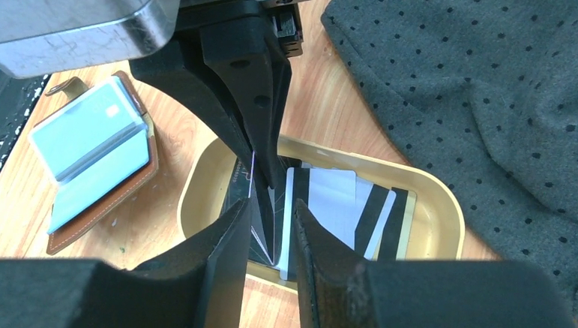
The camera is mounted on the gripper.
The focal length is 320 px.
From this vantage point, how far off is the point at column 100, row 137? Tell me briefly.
Roughly 28.4 centimetres.
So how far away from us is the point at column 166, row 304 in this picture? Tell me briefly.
4.9 centimetres, roughly.
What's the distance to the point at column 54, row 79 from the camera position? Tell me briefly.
32.8 centimetres, roughly.
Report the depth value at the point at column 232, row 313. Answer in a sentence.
The point at column 232, row 313 sits about 10.2 centimetres away.
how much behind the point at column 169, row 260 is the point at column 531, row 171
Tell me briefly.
Estimated 12.9 centimetres.
